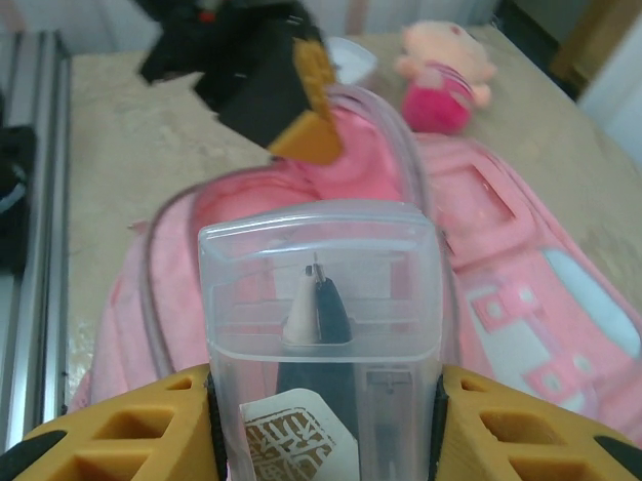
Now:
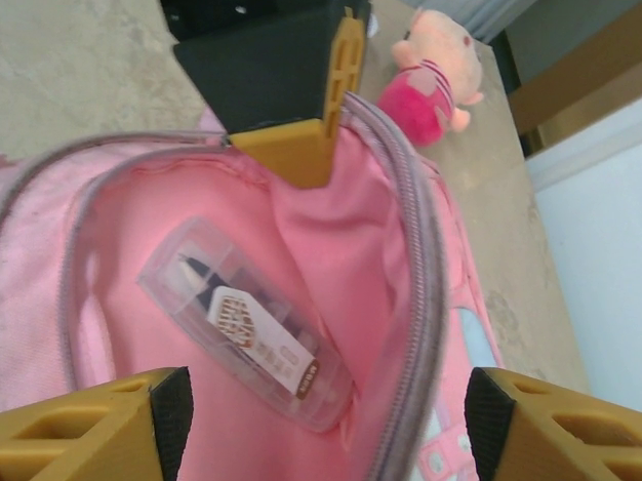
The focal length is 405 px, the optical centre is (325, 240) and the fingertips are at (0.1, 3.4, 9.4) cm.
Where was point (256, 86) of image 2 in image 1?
[269, 112]
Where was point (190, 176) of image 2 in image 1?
[257, 194]
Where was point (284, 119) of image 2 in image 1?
[289, 120]
